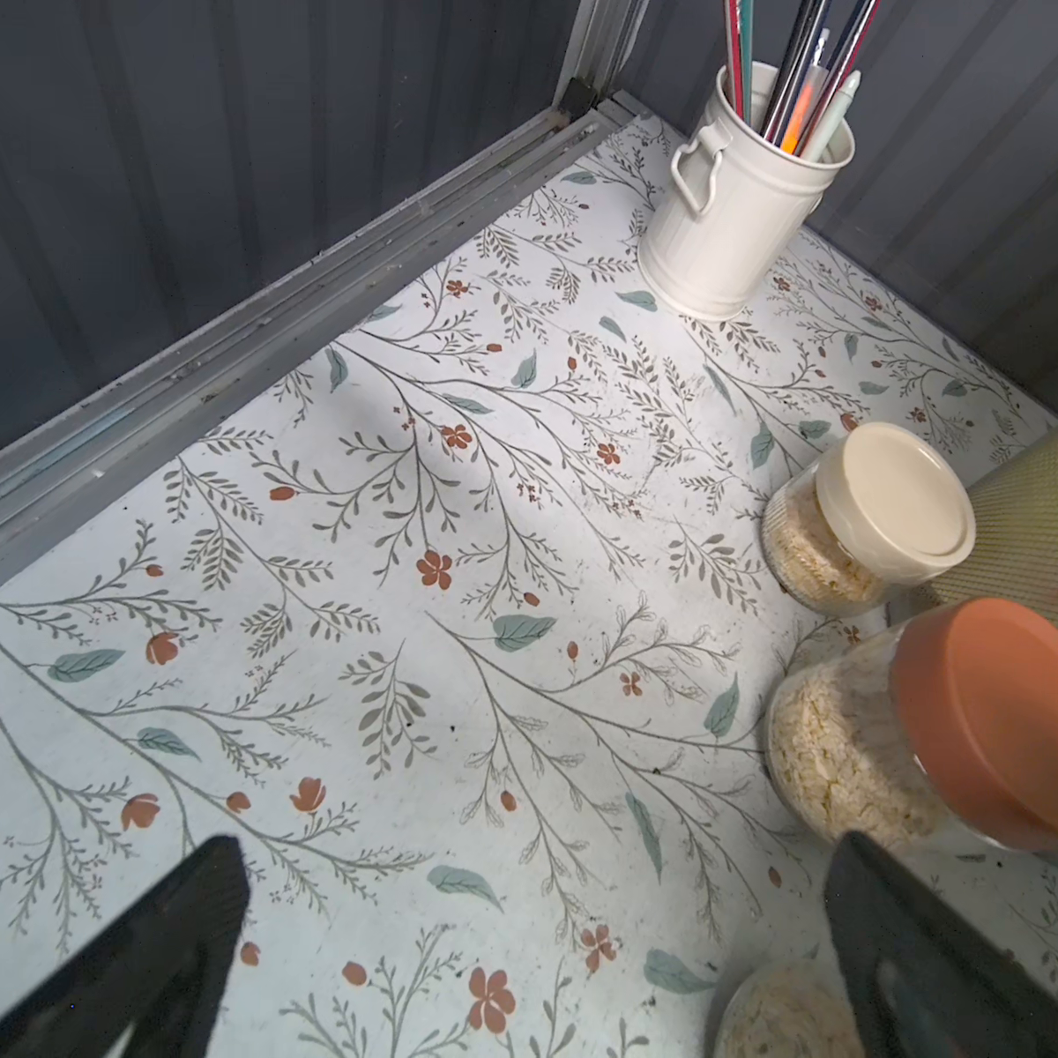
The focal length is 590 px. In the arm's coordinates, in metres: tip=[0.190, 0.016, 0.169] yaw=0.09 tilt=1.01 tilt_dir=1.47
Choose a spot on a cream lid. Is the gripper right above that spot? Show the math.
Cream lid: pixel (890, 494)
Where the gripper would land: (415, 876)
Offset right in the picture ≈ 0.210 m
Offset up in the picture ≈ 0.157 m
Picture right, in the arm's axes = (cos(yaw), sin(yaw)) = (cos(0.09), sin(0.09)) = (0.996, 0.090)
Picture up, in the arm's axes = (-sin(yaw), cos(yaw)) = (-0.090, 0.996)
Move = offset right × picture right + offset up × picture up = 0.210 × (0.996, 0.090) + 0.157 × (-0.090, 0.996) = (0.195, 0.175) m
Goal = tip + move = (0.190, 0.016) + (0.195, 0.175) = (0.385, 0.191) m
Distance to move = √(0.195² + 0.175²) = 0.262 m
Lined up (within 0.02 m)? 0.262 ≥ 0.02, so no
